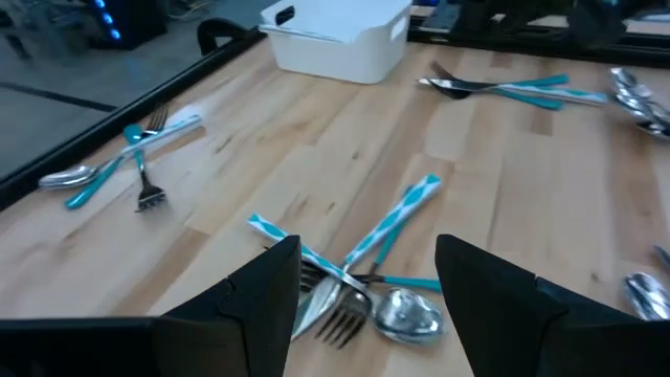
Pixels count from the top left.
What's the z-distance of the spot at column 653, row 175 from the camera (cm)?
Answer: about 32.1 cm
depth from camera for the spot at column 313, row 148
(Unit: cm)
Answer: about 38.6 cm
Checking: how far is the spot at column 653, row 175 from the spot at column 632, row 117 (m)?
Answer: about 0.104 m
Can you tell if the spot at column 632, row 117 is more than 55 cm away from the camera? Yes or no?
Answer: no
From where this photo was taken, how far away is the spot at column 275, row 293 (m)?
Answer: about 0.077 m
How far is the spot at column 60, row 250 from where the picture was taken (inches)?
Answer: about 11.9 in
